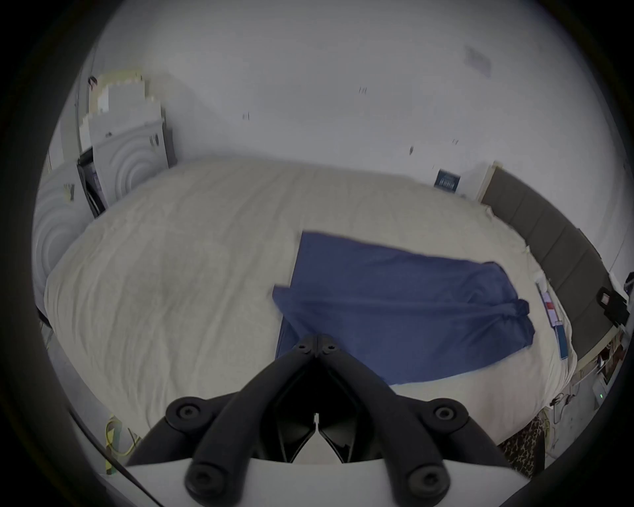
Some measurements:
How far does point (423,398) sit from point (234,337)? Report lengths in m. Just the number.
0.297

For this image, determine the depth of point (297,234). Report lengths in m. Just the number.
0.432

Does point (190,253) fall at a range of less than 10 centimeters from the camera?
No.

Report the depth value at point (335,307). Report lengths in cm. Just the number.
30.1

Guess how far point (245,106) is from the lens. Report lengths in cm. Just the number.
80.4

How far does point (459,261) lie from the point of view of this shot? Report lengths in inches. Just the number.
16.6

